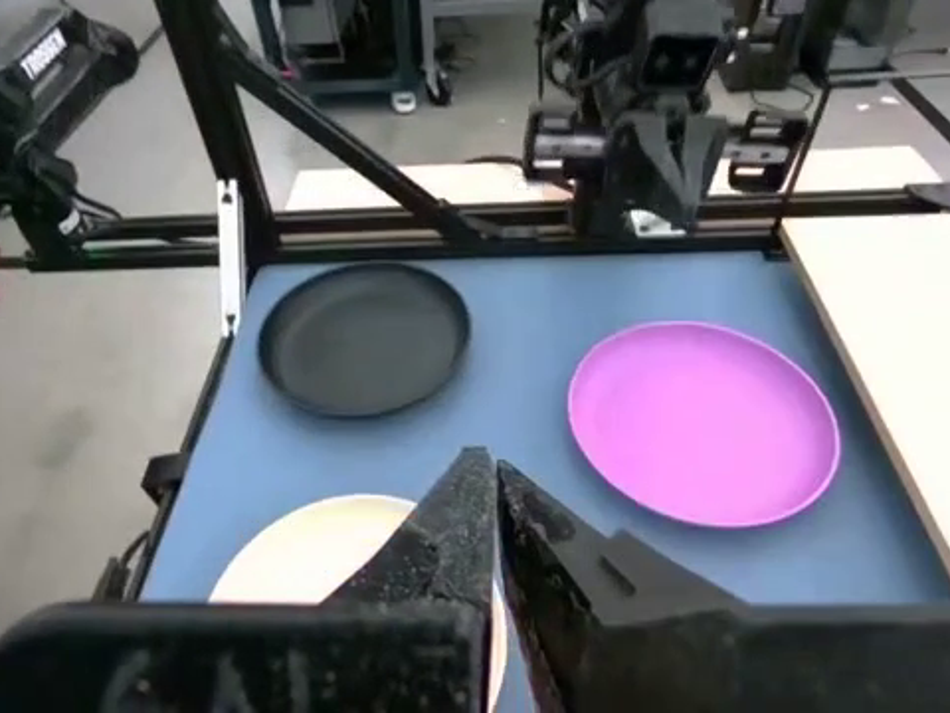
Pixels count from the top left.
forward gap from the jaw tips along the gripper's axis to the purple plate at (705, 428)	34.9 centimeters
the purple plate left/right of gripper	Right
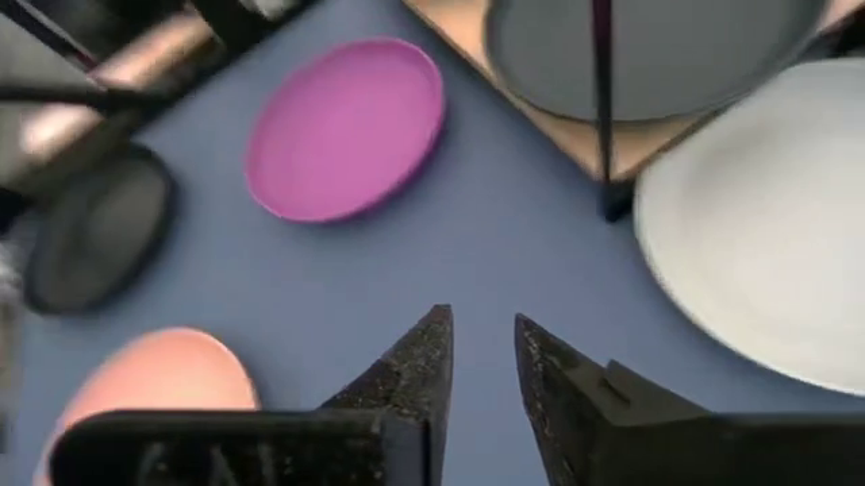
forward gap from the jaw tips along the gripper's axis to the purple plate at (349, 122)	31.9 centimeters
the purple plate left/right of gripper	Left
